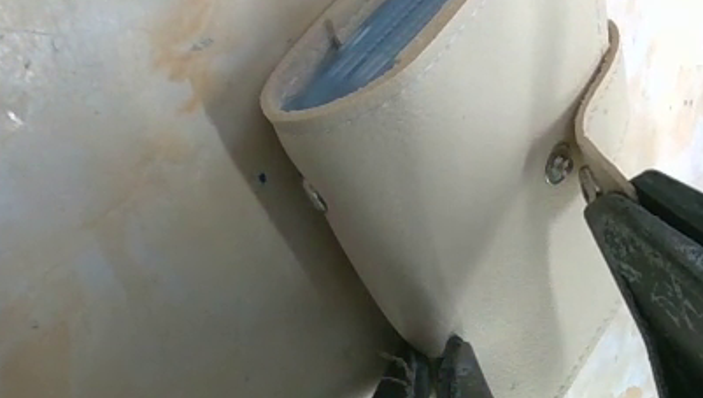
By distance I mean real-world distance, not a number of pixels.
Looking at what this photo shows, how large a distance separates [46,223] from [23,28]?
0.022m

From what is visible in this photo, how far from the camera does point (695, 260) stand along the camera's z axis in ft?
0.383

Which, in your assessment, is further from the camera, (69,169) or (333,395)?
(333,395)

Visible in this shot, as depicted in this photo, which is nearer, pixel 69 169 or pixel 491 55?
pixel 69 169

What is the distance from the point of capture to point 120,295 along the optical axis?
0.102 metres

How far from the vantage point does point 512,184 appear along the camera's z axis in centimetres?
13.4

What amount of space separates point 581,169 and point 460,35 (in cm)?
5.3

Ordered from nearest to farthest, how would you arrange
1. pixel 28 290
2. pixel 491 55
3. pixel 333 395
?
pixel 28 290 < pixel 491 55 < pixel 333 395

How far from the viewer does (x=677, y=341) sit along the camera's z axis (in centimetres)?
13.1

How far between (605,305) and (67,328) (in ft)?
0.430

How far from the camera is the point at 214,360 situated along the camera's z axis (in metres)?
0.115

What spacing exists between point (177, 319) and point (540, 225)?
0.241 feet

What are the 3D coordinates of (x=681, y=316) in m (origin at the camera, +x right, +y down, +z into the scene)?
(0.057, 0.020, 0.125)

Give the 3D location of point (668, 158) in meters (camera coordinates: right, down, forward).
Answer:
(0.103, -0.013, 0.238)

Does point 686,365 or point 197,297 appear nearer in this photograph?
point 197,297

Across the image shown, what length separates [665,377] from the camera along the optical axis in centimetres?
13.4

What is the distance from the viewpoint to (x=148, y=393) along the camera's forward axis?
0.353 ft

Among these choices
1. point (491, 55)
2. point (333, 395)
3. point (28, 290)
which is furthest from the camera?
point (333, 395)

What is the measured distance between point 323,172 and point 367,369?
51 millimetres

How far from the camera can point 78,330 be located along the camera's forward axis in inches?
3.87

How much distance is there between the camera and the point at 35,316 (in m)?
0.094

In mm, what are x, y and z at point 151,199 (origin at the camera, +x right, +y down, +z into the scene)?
(-26, 0, 103)

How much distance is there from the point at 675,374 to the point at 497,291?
37mm
